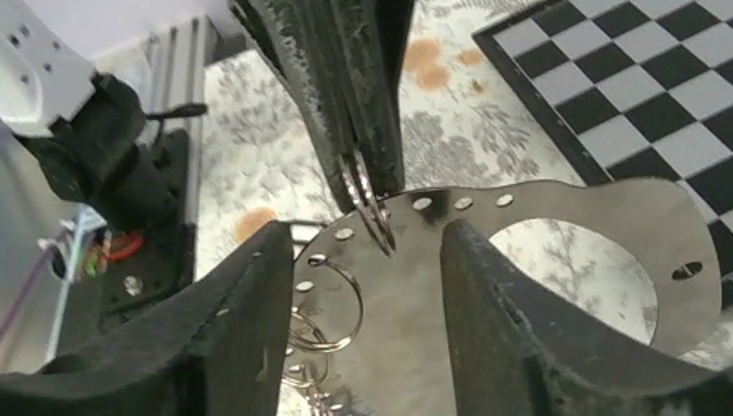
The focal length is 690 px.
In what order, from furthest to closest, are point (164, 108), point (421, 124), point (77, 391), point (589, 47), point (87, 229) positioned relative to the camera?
point (164, 108) > point (87, 229) > point (421, 124) > point (589, 47) > point (77, 391)

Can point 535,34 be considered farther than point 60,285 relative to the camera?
No

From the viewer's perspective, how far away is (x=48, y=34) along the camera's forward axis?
0.479 meters

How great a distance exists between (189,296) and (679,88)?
0.462m

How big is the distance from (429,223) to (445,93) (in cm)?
46.0

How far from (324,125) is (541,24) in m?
0.486

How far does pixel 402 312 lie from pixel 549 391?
0.298 feet

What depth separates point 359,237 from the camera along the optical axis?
0.487ft

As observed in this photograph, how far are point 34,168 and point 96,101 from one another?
0.281 m

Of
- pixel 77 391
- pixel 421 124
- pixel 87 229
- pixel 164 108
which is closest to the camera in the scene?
pixel 77 391

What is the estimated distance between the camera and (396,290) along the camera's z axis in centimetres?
15.4

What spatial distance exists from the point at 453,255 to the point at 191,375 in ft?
0.224

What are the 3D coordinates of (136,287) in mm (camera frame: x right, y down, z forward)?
(-186, 63, 568)

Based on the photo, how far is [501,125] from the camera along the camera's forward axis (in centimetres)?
54.7

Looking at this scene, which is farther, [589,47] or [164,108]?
[164,108]

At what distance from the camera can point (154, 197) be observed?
59.3cm

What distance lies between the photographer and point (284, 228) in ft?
0.451

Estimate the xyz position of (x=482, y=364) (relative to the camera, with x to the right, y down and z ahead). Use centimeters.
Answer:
(1.6, 2.1, 9.7)

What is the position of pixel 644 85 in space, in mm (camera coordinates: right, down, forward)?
(201, -89, 492)

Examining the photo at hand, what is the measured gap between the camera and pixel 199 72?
2.473 feet

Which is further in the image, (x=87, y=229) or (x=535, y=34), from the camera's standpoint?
(x=87, y=229)

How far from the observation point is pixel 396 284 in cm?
15.3

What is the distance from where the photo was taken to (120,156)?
1.790 ft
